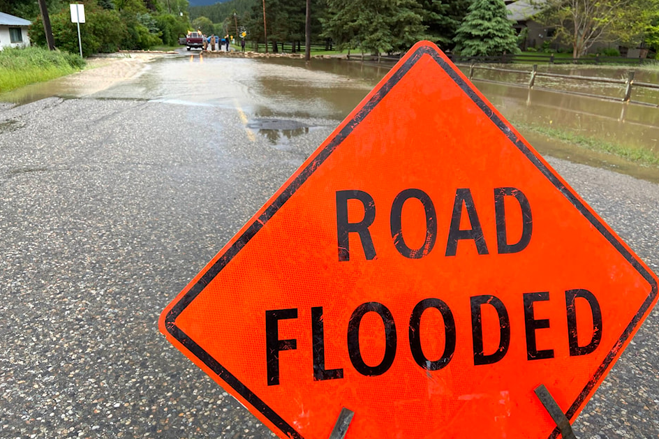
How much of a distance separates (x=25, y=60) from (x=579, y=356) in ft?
69.2

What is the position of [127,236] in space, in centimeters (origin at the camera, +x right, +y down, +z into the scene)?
(-181, 16, 444)

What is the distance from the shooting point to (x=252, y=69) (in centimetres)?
2539

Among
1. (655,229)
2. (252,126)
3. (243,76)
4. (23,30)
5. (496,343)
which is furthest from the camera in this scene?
(23,30)

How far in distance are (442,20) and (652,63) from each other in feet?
69.9

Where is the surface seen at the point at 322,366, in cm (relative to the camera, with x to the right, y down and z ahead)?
(-3, 51, 173)

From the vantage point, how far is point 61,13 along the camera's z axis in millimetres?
29297

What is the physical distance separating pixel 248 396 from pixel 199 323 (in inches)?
11.9

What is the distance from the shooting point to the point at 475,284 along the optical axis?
1.79 meters

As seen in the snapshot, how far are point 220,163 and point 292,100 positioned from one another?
7.52 m

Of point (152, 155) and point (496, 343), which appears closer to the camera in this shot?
point (496, 343)

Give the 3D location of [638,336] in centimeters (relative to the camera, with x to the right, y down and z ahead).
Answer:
(196, 74, 313)

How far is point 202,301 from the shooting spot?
1717 millimetres

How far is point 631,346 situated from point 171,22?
8697 cm

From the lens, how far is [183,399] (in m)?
2.51

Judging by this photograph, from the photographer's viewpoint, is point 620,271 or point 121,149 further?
point 121,149

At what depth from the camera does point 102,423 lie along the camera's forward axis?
2.33m

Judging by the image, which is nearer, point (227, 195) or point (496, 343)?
point (496, 343)

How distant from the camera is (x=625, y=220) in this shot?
5.11m

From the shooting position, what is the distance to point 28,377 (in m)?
2.62

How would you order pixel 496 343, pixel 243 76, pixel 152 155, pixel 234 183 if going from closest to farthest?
pixel 496 343
pixel 234 183
pixel 152 155
pixel 243 76

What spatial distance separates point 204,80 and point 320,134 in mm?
10904

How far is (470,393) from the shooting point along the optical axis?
177cm
